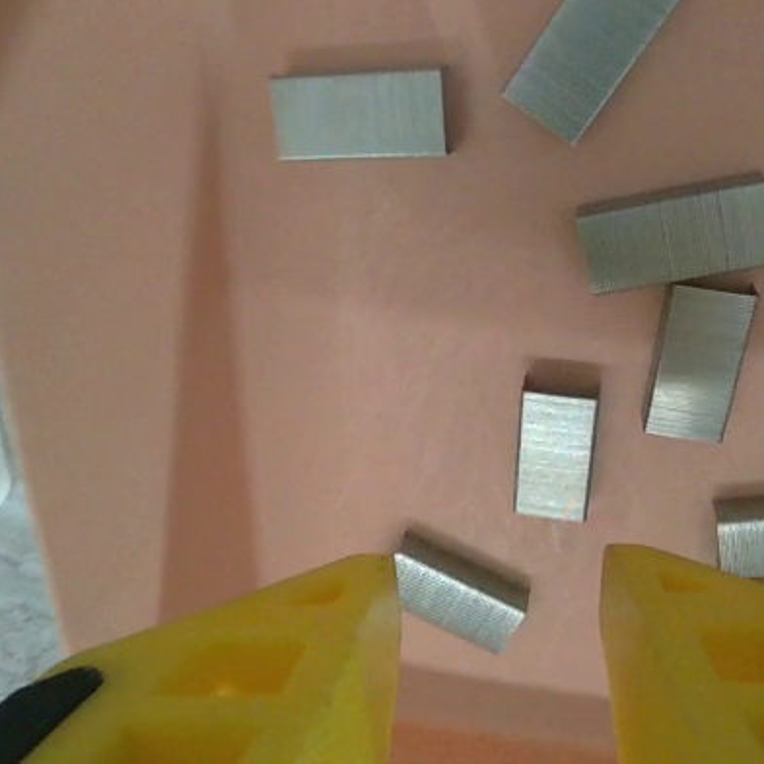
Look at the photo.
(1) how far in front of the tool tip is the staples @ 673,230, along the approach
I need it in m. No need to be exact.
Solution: 0.03 meters.
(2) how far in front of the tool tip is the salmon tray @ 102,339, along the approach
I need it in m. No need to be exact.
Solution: 0.02 meters.
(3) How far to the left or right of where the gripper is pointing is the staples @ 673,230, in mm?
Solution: 25 millimeters right.
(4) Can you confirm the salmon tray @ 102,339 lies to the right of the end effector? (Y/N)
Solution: N.
